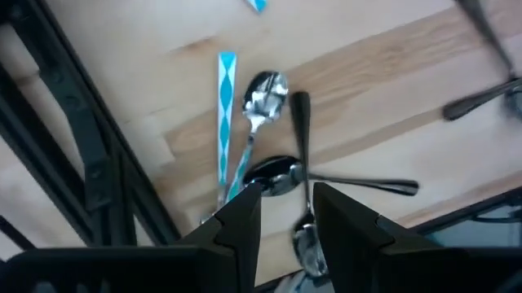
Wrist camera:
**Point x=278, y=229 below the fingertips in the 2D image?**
Yes.

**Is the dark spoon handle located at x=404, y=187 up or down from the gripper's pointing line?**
Move down.

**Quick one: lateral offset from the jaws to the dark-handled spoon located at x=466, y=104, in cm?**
From here, 19.7 cm to the right.

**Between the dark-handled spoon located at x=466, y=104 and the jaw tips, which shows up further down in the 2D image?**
In the 2D image, the jaw tips appear further down.

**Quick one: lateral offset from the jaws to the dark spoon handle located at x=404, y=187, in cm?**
From here, 14.6 cm to the right.

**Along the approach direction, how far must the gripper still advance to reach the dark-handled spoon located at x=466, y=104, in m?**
Looks like 0.170 m.

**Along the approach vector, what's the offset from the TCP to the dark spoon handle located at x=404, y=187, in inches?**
The dark spoon handle located at x=404, y=187: 6.4 in.

